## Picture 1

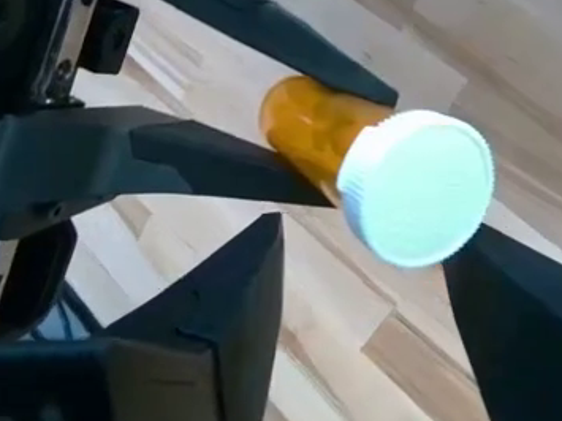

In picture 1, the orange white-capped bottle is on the right.
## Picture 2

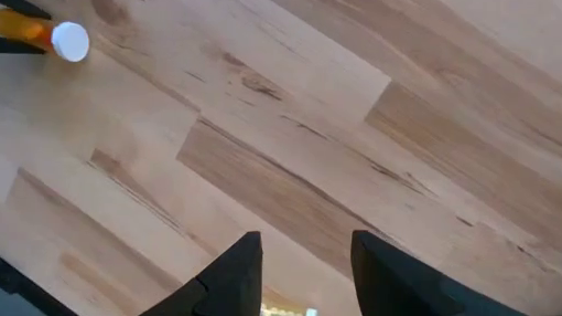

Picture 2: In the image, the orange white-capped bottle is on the left.
